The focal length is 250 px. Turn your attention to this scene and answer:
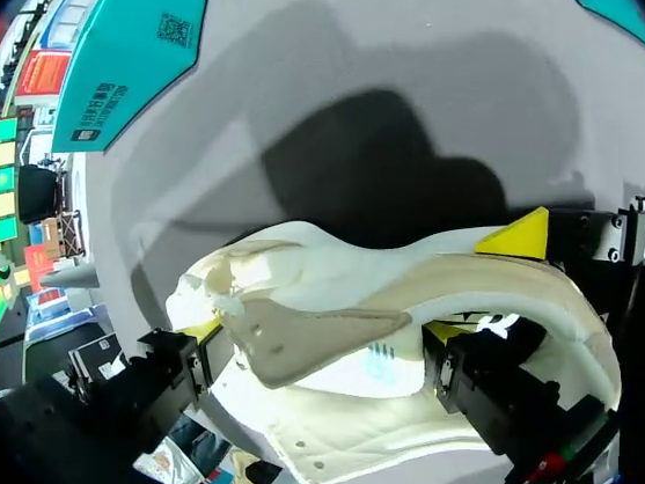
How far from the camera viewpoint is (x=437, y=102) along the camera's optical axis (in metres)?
0.12

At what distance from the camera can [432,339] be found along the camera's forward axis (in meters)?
0.09

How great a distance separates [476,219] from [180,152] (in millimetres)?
273

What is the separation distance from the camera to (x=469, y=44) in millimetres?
98

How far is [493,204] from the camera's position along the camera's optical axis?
119mm

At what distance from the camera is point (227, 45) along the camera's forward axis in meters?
0.17

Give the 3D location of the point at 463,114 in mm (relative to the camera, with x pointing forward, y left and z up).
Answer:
(114, -84, 76)

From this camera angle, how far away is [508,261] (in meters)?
0.07

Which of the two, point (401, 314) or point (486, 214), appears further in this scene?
point (486, 214)

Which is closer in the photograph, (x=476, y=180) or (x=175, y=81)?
(x=476, y=180)

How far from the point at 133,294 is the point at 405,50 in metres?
0.52

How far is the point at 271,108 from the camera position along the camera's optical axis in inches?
6.46

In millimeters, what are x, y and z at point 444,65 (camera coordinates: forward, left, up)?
(110, -76, 111)

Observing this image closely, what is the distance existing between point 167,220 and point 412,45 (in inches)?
11.54

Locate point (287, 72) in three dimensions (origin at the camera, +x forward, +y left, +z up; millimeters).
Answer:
(153, 28, 128)

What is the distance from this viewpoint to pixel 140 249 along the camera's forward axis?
0.968 ft

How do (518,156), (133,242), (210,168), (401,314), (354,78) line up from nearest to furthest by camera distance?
(401,314)
(518,156)
(354,78)
(210,168)
(133,242)

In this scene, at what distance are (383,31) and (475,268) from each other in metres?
0.16

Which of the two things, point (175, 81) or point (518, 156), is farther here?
point (175, 81)

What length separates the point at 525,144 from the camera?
10.1cm

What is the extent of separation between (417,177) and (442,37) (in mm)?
103

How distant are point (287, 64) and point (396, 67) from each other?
0.274 feet

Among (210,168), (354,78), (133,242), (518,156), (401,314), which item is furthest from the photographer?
(133,242)
